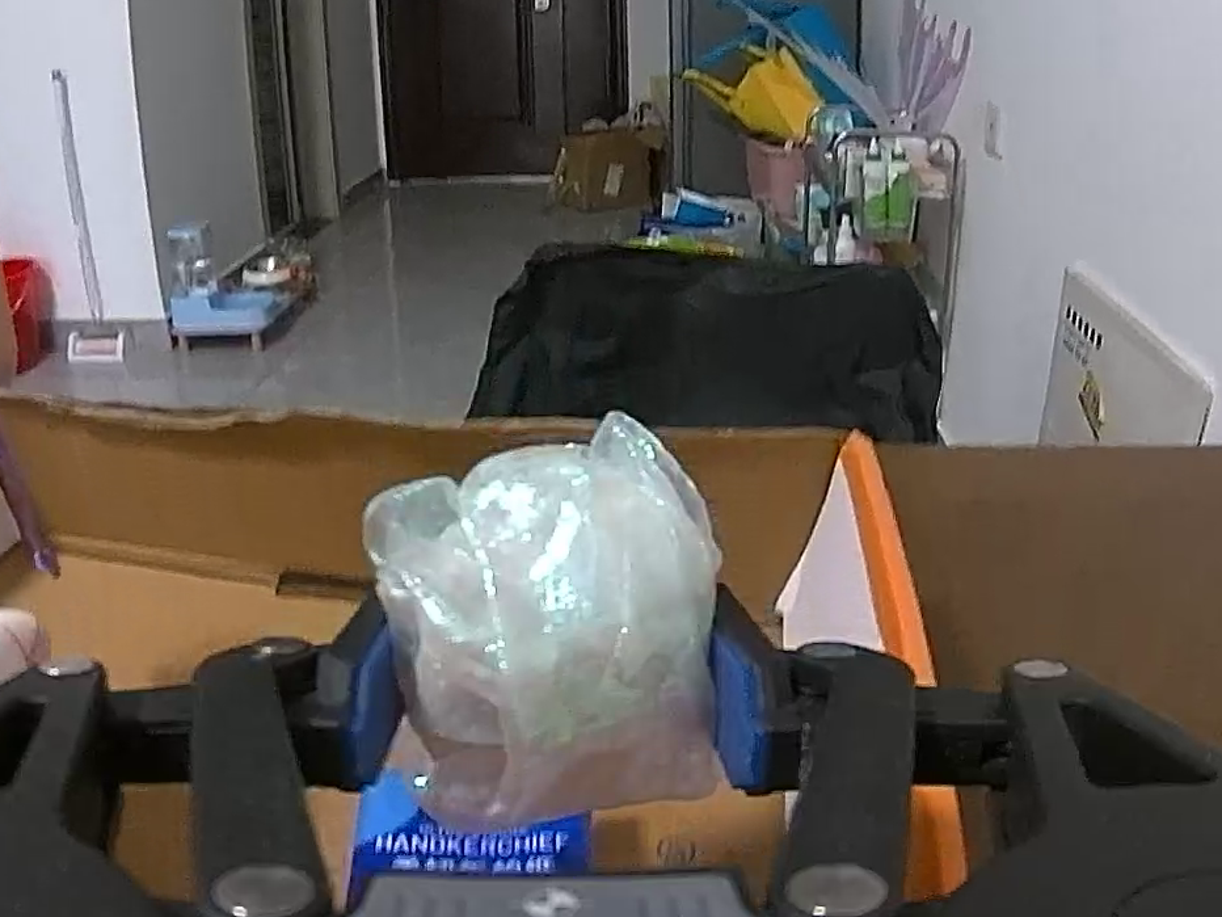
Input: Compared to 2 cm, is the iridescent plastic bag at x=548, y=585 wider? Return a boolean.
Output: True
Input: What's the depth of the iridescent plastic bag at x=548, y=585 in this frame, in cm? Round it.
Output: About 11 cm from the camera.
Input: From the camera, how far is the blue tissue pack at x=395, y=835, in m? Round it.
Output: The blue tissue pack at x=395, y=835 sits about 0.19 m away.
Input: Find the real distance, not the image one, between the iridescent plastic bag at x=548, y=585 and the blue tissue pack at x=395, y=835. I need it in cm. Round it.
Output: About 11 cm.
